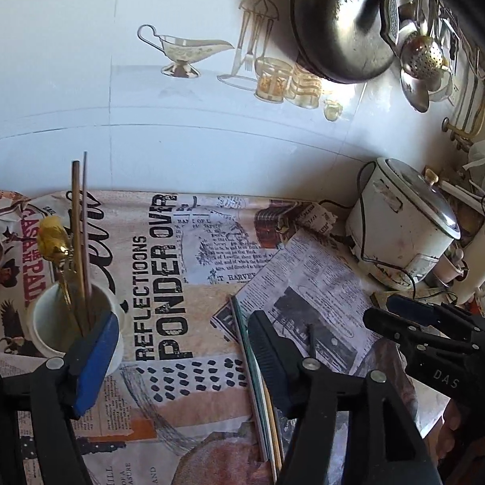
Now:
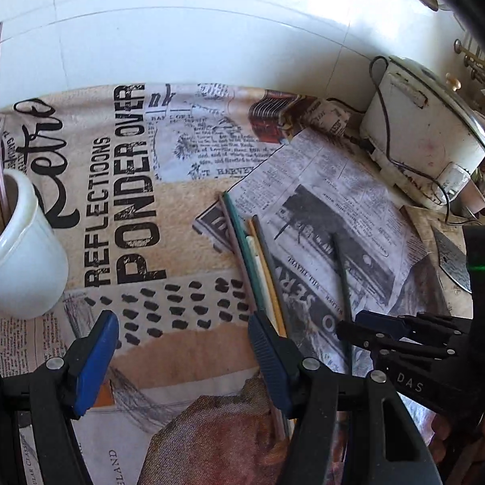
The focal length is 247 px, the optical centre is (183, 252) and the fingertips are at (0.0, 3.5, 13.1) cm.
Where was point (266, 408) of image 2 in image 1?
[255, 441]
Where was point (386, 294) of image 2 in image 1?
[348, 366]
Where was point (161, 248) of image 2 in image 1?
[189, 337]
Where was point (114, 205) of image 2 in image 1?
[154, 301]
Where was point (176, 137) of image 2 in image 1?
[198, 242]
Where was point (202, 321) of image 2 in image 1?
[215, 386]
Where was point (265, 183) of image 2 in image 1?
[262, 287]
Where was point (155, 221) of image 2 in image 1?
[184, 316]
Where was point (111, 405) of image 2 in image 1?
[154, 438]
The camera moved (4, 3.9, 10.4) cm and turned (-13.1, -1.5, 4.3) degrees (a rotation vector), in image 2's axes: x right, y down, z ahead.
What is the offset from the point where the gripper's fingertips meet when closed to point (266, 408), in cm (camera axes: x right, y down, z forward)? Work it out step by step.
In image 1: (255, 441)
Lens distortion: too large to triangulate
Depth by eye ≈ 15.2 cm
Right of the camera ≈ 6.3 cm
Down from the camera ≈ 11.9 cm
Offset = (right, down, depth) - fingertips = (6.3, 11.9, 15.2) - (0.0, 3.5, 13.1) = (6.3, 8.4, 2.1) cm
Would the fingertips close on that exact spot? no
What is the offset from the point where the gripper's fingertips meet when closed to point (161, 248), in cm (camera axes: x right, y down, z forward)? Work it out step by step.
In image 1: (189, 337)
Lens distortion: small
Corrected for the turn = (189, 337) rotated by (13.1, 1.5, -4.3) degrees = (199, 277)
Shift in x = 199 - 161 = 38 px
Pixels from centre = 199 - 183 = 16 px
Depth = (focal length · move right - pixels from centre · move ahead) / shift = (247 · 4 - 16 · 10.4) / 38 = (988 - 166.4) / 38 = 821.6 / 38 = 21.6 cm
Right of the camera = (x - centre x) · depth / focal length = (161 - 183) · 21.6 / 247 = -1.9 cm
Down from the camera = (y - centre y) · depth / focal length = (248 - 252) · 21.6 / 247 = -0.3 cm
Offset = (right, down, depth) - fingertips = (-1.9, -0.3, 21.6) - (0.0, 3.5, 13.1) = (-1.9, -3.8, 8.5) cm
Would the fingertips close on that exact spot? no
